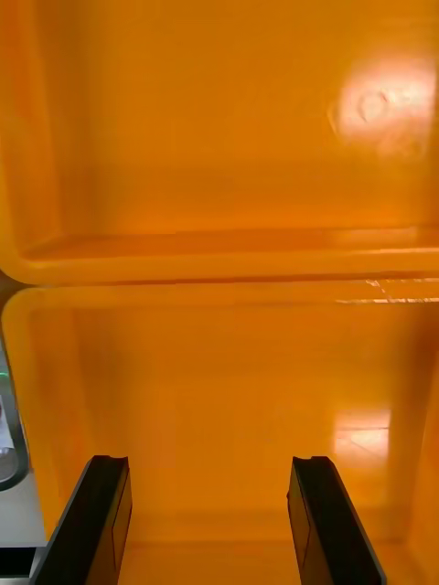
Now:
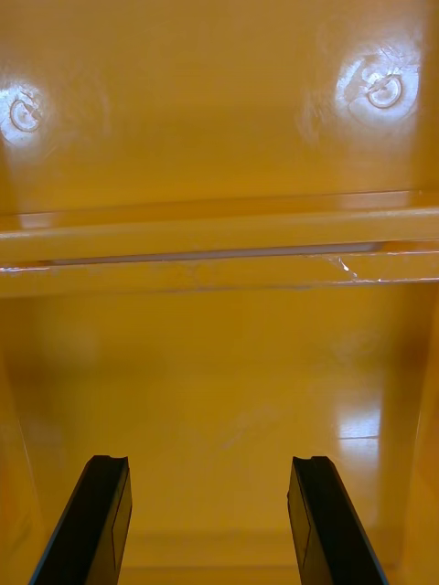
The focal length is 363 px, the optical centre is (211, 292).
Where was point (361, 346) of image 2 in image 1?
[374, 352]
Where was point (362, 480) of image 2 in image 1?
[373, 465]
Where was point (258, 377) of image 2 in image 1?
[289, 378]
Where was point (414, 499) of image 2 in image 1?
[416, 481]
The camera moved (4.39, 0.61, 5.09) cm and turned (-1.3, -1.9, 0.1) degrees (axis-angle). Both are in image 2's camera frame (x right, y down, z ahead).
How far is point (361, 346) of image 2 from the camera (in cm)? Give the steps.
In image 1: (374, 352)
Lens distortion: small
Without the rotation = (374, 352) rotated by (1.3, 1.9, -0.1) degrees = (388, 344)
Shift in x = 388 − 361 = 27 px
Pixels from centre = 388 − 211 = 177 px
Depth = (focal length × move right − pixels from centre × move ahead) / shift = (363 × 4.39 − 177 × 5.09) / 27 = (1593.57 − 900.93) / 27 = 692.64 / 27 = 25.7 cm
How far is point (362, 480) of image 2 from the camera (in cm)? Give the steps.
In image 1: (373, 465)
Lens distortion: small
Without the rotation = (373, 465) rotated by (1.3, 1.9, -0.1) degrees = (386, 457)
Shift in x = 386 − 362 = 24 px
Pixels from centre = 386 − 211 = 175 px
Depth = (focal length × move right − pixels from centre × move ahead) / shift = (363 × 4.39 − 175 × 5.09) / 24 = (1593.57 − 890.75) / 24 = 702.82 / 24 = 29.3 cm
